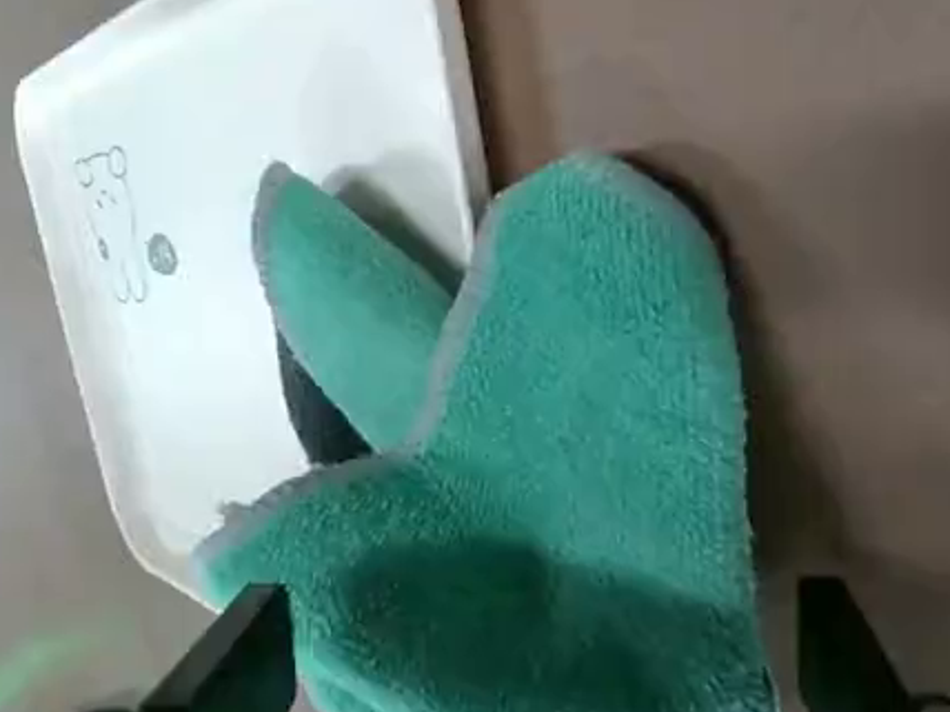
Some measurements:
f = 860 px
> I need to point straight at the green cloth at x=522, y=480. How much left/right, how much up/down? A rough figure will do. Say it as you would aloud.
left: five millimetres, up: nineteen millimetres
